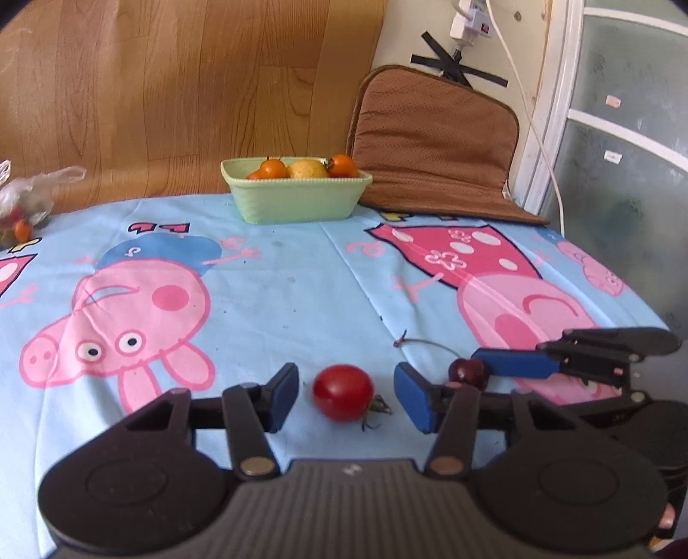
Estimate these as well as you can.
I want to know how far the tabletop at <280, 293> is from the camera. 240 mm.
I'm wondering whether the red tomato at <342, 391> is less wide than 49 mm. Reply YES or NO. YES.
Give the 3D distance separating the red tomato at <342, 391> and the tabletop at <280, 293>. 117 mm.
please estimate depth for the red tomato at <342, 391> 145 mm.
